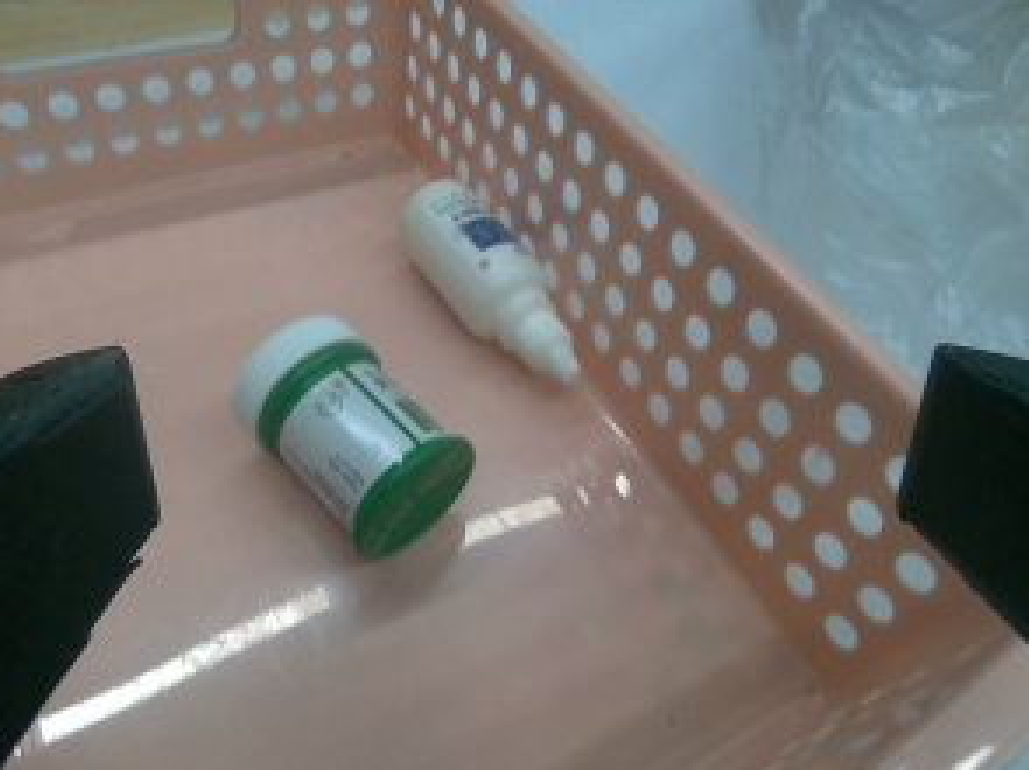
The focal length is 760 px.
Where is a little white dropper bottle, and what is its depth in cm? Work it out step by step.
Position in the image: (488, 274)
Edge pixels: (462, 317), (531, 252)
Apparent size = √((531 − 462)² + (317 − 252)²) = 95 px
Real size ≈ 3.0 cm
Distance = focal length × real size ÷ apparent size = 760 × 3.0 ÷ 95 = 24.0 cm
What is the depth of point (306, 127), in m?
0.294
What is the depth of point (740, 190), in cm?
32.2
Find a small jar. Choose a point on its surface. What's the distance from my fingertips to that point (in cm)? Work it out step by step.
Where the fingertips would meet: at (524, 387), depth ≈ 10.8 cm
Small jar: at (323, 407), depth ≈ 19.0 cm
Ahead = object depth − fingertip depth = 19.0 − 10.8 = 8.2 cm
Right of the fingertips ≈ -4.6 cm
Down from the fingertips ≈ 0.1 cm
Total distance = √(ahead² + right² + down²) = √(8.2² + (-4.6)² + 0.1²) = 9.4 cm
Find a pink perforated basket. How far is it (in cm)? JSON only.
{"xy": [673, 638], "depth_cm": 20.1}
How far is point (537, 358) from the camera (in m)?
0.231
